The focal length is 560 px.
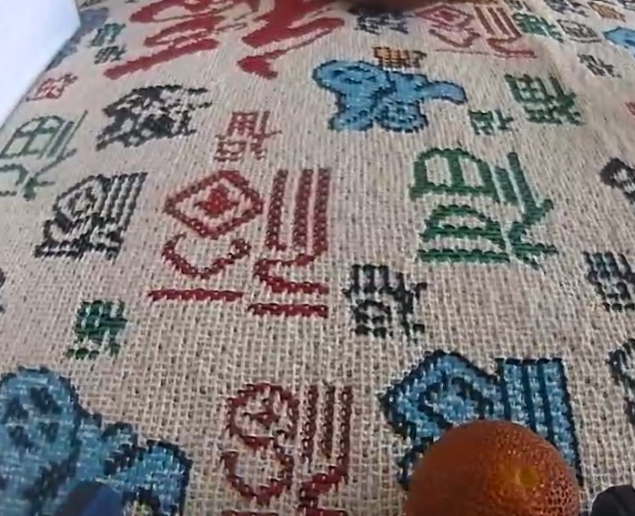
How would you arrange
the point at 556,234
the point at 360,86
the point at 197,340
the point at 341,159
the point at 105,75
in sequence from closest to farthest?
the point at 197,340, the point at 556,234, the point at 341,159, the point at 360,86, the point at 105,75

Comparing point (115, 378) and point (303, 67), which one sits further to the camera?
point (303, 67)

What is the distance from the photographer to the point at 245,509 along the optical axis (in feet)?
0.345

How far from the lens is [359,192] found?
0.559 feet

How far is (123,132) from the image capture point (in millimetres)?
203

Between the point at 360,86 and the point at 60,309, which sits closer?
the point at 60,309

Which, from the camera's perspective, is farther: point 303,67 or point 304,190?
point 303,67

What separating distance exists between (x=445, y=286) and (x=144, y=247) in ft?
0.282

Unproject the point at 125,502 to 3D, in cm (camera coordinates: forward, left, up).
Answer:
(10.7, 4.2, -5.1)

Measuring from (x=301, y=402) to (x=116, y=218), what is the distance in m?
0.088

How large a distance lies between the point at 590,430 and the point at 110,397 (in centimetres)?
11.2

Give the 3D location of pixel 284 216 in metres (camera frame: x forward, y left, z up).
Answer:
(0.165, 0.010, 0.012)

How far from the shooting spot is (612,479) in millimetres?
103

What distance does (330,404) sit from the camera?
0.398 ft

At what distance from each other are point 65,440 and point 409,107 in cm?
16.1

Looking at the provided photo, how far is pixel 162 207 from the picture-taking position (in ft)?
0.561

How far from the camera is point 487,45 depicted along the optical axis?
0.801 feet

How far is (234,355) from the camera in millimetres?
132

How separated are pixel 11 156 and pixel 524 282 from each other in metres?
0.196

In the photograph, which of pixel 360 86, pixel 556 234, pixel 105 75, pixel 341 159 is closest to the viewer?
pixel 556 234

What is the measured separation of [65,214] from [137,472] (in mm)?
98

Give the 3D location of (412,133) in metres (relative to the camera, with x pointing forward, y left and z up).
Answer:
(0.192, -0.033, 0.044)

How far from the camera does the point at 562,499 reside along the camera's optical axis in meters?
0.081
